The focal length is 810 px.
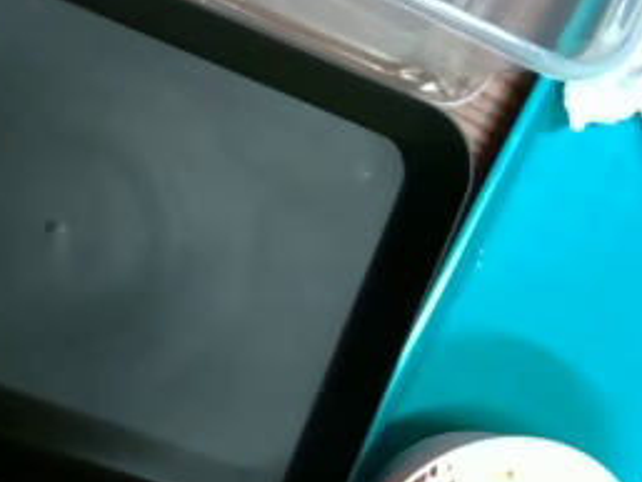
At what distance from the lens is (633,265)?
1.211 feet

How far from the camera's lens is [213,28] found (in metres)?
0.305

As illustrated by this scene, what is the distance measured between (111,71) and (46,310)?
9.6 cm

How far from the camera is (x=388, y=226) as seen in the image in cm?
33.8

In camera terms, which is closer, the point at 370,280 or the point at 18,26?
the point at 18,26

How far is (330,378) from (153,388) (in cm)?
7.3

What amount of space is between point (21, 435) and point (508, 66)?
0.246 m

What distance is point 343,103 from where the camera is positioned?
1.066 feet

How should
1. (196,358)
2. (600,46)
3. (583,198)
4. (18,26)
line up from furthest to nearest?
(583,198)
(196,358)
(18,26)
(600,46)

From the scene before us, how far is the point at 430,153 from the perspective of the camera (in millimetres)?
321

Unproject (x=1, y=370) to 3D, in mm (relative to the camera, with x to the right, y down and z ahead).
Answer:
(-126, 51, 305)

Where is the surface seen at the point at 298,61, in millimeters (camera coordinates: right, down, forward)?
(-10, -67, 309)

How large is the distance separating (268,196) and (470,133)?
0.087 meters

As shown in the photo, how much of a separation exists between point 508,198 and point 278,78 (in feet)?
0.358

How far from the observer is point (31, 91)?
300 mm

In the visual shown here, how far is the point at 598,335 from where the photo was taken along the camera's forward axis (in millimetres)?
367

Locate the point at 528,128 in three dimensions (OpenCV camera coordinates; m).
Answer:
(0.081, -0.045, 0.343)

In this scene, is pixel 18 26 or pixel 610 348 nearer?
pixel 18 26

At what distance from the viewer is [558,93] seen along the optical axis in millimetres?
352

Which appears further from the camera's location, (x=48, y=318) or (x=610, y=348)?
(x=610, y=348)

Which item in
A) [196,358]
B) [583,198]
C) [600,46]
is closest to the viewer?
[600,46]

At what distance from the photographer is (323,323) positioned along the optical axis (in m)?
0.335

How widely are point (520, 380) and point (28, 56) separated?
24.2cm
